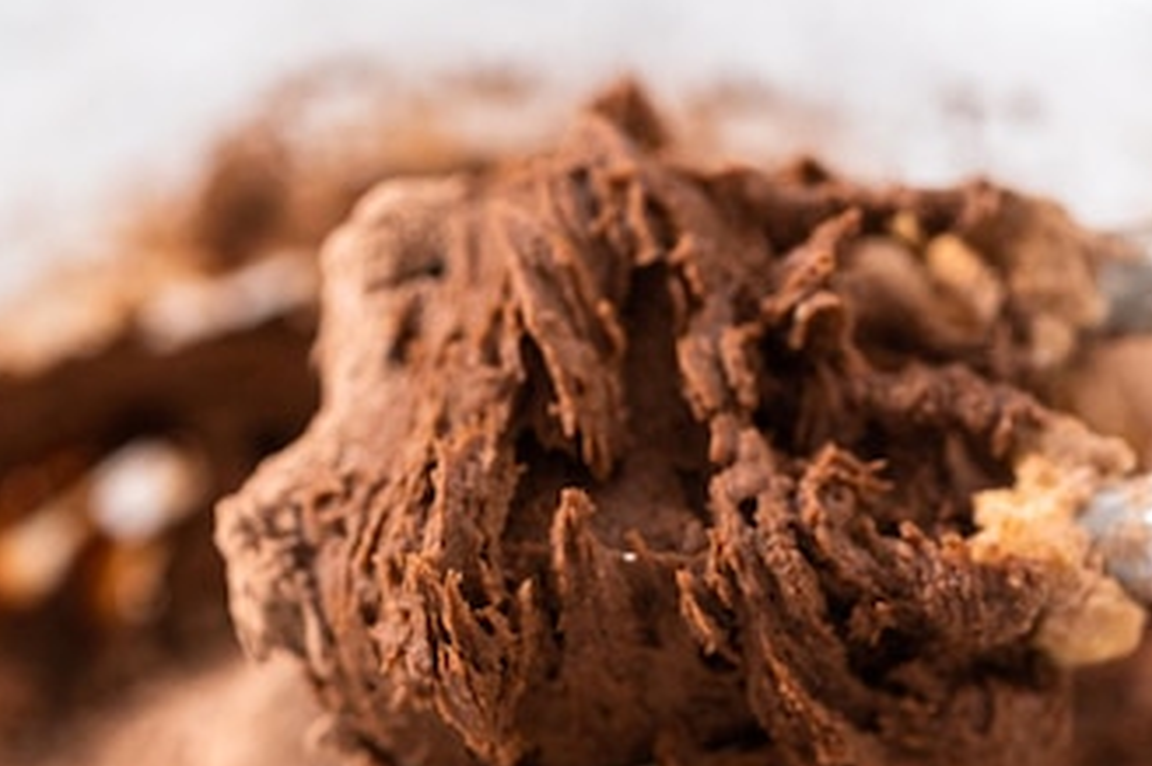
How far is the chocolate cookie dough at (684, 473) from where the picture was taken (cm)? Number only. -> 50.6
